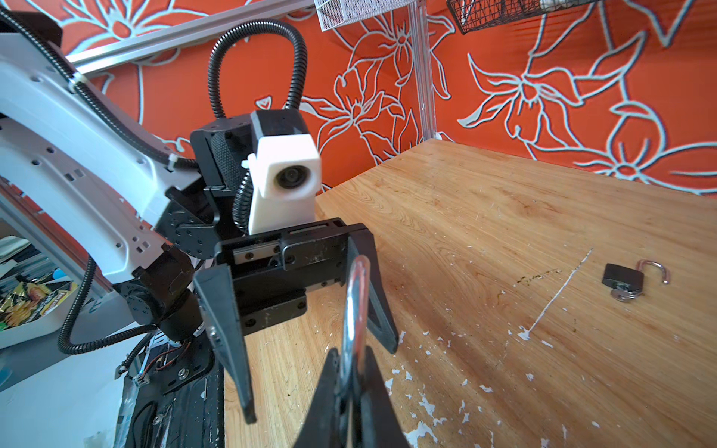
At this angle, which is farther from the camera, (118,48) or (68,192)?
(118,48)

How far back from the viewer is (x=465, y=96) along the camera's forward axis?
69.9 cm

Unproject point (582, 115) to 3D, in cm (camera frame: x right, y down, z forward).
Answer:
(44.7, -18.0, 48.1)

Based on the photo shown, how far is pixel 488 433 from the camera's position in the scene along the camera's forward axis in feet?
0.750

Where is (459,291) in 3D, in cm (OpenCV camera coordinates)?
(15.4, 10.0, 35.3)

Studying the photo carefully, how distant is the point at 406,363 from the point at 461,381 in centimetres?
6.0

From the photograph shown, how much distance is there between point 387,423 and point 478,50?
76.3cm

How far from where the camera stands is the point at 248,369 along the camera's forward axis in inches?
5.13

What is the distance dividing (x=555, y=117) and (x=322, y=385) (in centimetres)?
67.2

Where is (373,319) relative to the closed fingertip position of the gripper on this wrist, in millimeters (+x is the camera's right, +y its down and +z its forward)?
(18, 16, 79)

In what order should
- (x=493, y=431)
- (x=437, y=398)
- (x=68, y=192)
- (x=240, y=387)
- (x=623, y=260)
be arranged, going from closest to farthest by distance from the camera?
(x=240, y=387) → (x=493, y=431) → (x=437, y=398) → (x=68, y=192) → (x=623, y=260)

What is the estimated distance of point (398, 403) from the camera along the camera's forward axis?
266 millimetres

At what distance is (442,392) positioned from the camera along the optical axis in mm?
264

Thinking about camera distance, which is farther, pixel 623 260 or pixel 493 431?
pixel 623 260

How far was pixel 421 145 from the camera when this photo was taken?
81.0 cm

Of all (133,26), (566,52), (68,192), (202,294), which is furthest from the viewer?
(133,26)

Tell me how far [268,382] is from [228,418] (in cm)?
5.3

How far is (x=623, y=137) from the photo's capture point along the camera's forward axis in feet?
1.447

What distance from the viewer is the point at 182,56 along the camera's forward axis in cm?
54.5

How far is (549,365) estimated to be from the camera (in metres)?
0.256

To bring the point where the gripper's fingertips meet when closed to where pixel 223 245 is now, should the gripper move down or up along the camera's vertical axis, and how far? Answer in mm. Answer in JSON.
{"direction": "up", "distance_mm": 31}

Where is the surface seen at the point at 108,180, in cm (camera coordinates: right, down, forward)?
(-24.9, -3.5, 26.0)

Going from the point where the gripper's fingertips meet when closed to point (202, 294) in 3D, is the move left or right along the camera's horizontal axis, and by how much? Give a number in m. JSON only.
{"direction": "left", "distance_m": 0.086}

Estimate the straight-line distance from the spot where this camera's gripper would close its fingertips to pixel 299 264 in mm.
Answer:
102

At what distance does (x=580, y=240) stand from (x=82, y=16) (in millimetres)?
920

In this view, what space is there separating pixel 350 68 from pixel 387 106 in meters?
0.158

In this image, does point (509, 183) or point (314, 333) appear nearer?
point (314, 333)
